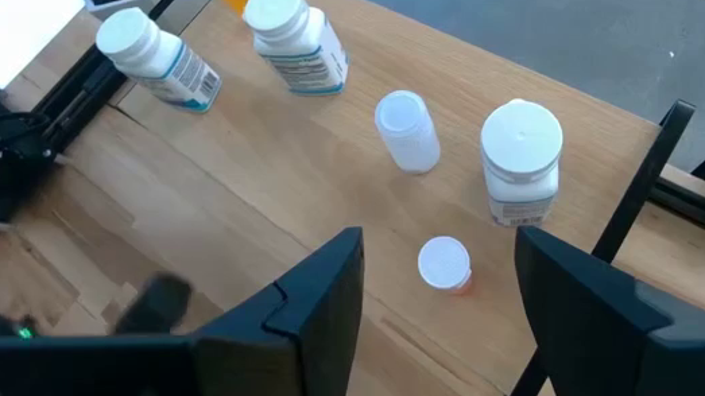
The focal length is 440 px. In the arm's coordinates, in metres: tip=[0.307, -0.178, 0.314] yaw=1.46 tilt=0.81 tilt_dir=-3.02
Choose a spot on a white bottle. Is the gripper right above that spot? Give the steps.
White bottle: at (298, 46)
Going straight down, the gripper lands at: (491, 315)
Offset right in the image ≈ -0.110 m
Offset up in the image ≈ 0.166 m
Image right, in the arm's axes = (cos(yaw), sin(yaw)) = (cos(1.46), sin(1.46)) = (0.111, 0.994)
Image up, in the arm's axes = (-sin(yaw), cos(yaw)) = (-0.994, 0.111)
Move = offset right · image right + offset up · image up = -0.110 · (0.111, 0.994) + 0.166 · (-0.994, 0.111) = (-0.177, -0.091) m
New position = tip + move = (0.307, -0.178) + (-0.177, -0.091) = (0.130, -0.269) m
Length of the move = √((-0.177)² + (-0.091)²) = 0.199 m
Lined up (within 0.02 m)? 0.199 ≥ 0.02, so no
